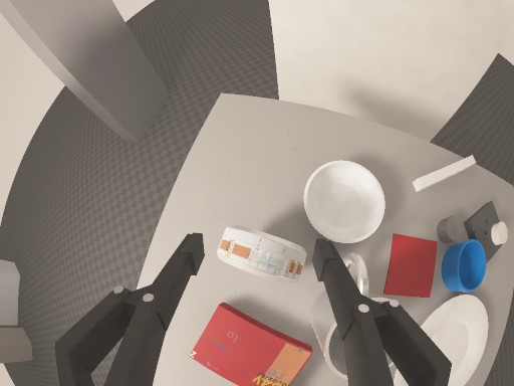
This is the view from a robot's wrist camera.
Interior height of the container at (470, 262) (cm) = 3.2
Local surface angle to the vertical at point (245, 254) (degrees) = 80
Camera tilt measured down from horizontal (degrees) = 69
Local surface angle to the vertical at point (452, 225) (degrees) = 89
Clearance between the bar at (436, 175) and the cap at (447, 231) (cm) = 5.3
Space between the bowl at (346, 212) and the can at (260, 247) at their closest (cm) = 2.7
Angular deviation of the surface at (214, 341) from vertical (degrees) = 90
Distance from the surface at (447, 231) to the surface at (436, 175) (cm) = 8.3
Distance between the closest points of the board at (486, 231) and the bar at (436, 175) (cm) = 7.1
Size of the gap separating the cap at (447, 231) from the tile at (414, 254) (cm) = 0.6
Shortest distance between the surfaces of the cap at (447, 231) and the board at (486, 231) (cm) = 3.1
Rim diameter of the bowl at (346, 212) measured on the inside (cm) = 9.2
